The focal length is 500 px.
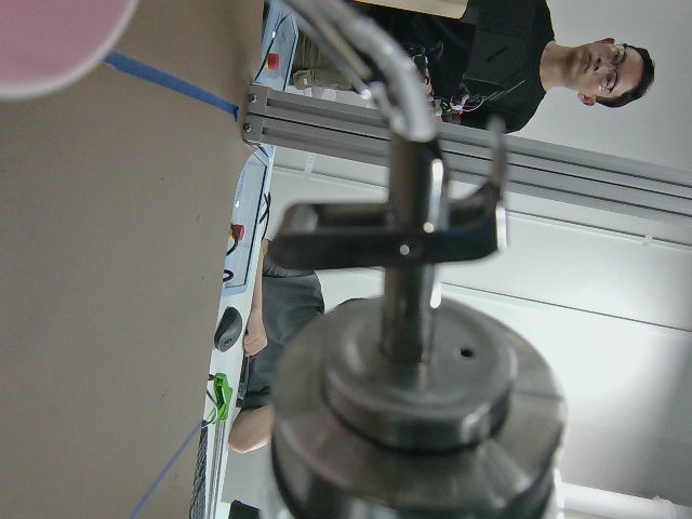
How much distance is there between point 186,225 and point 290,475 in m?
0.370

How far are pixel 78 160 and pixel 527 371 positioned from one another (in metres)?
0.261

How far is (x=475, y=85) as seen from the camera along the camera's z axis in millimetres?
1197

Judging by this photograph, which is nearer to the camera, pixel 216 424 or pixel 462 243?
pixel 462 243

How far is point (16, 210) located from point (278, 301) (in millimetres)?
1297

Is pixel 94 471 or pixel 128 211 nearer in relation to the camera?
pixel 128 211

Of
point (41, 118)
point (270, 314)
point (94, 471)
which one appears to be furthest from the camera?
point (270, 314)

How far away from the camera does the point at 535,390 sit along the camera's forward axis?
150 mm

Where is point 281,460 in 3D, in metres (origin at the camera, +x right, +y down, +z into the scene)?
(-0.019, 0.058, 0.145)

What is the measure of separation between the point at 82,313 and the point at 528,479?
0.951 ft

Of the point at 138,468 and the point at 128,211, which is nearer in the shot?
the point at 128,211

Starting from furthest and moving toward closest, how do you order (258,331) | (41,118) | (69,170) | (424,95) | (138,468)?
(258,331)
(138,468)
(69,170)
(41,118)
(424,95)

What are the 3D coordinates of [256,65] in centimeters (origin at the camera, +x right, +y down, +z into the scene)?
(-10.7, -22.7, 58.9)

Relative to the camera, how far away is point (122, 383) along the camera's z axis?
0.402 m

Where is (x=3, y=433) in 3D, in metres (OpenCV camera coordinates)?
(-0.183, 0.093, 0.265)

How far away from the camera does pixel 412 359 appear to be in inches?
5.78

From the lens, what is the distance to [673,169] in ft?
1.789

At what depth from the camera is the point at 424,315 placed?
14.3cm

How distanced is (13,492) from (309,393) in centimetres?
24.2

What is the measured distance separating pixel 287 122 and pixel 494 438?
1.603 feet

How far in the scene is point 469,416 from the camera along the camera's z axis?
0.427ft

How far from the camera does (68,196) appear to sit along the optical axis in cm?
28.1

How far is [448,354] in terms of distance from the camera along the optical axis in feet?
0.494
